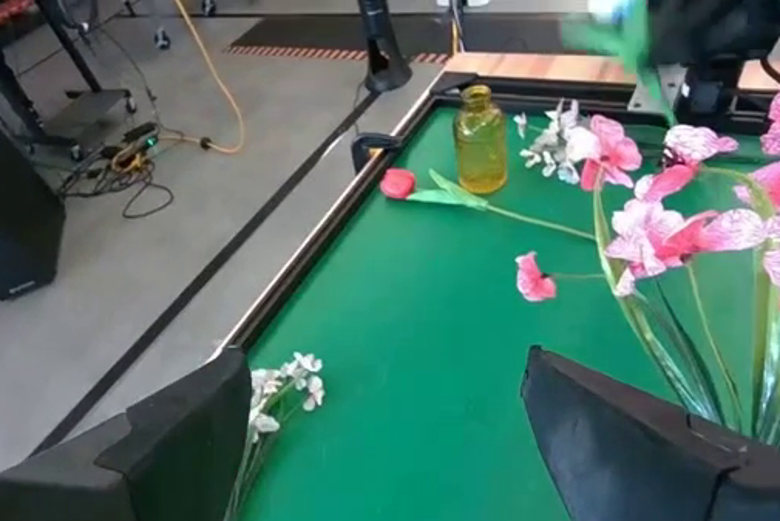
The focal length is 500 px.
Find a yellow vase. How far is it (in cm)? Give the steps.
Location: (479, 122)
Edges: (480, 85), (480, 192)
Size in the image = 192 - 85 = 107 px
Physical size: about 13.1 cm
Distance from the camera = focal length * physical size / size in the image = 500 * 13.1 / 107 = 61.2 cm
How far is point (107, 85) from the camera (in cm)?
347.2
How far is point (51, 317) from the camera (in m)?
2.070
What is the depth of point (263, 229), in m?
2.098
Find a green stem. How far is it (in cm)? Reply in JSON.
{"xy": [505, 214], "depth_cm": 61.7}
